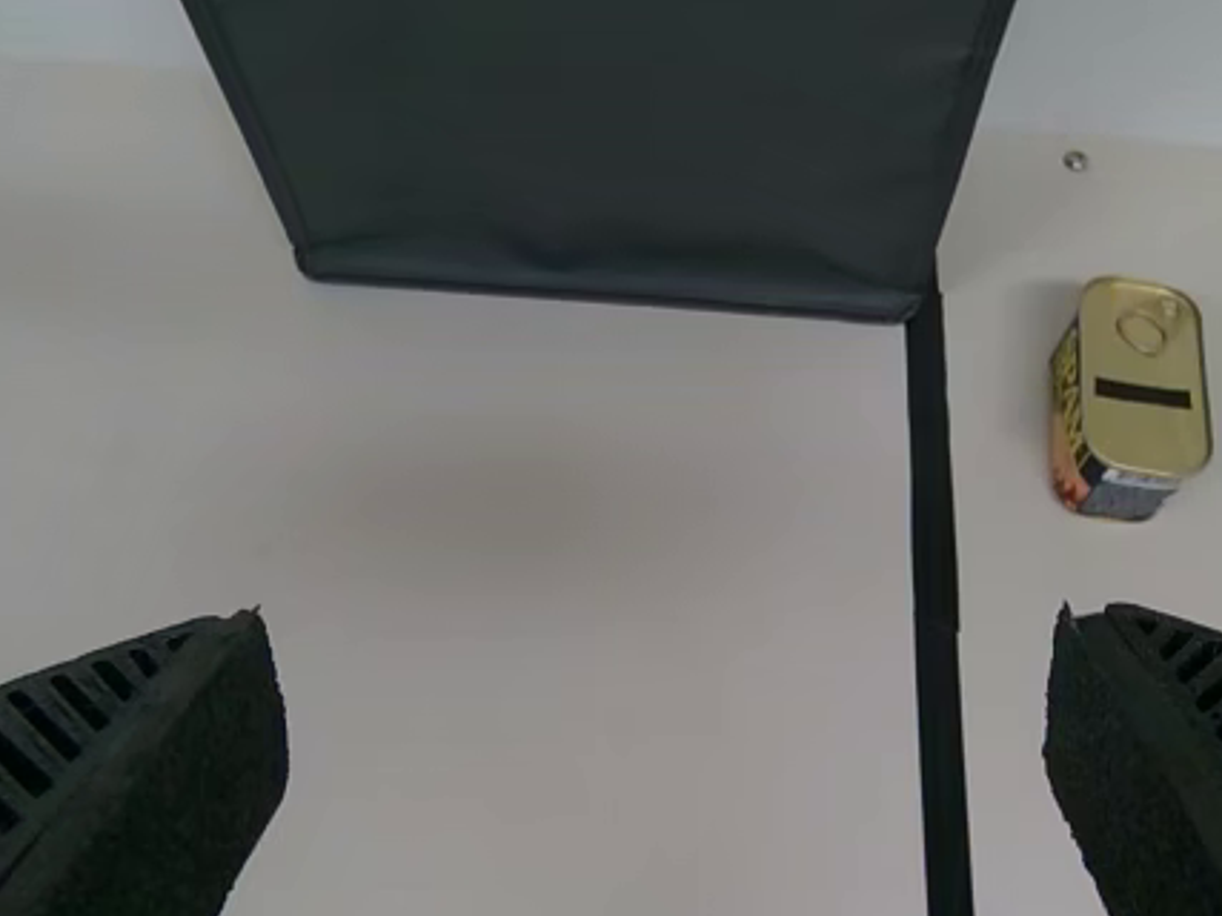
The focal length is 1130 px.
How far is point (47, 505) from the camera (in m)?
0.470
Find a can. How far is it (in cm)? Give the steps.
Pixel: (1128, 385)
Opposite edges: (1131, 281), (1131, 519)
Size in pixels = 519 - 281 = 238 px
True size ≈ 10.8 cm
Depth = focal length * true size / size in pixels = 1130 * 10.8 / 238 = 51.3 cm
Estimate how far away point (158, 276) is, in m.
0.523
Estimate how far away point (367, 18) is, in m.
0.402
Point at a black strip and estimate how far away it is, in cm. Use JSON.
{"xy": [931, 470], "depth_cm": 50.8}
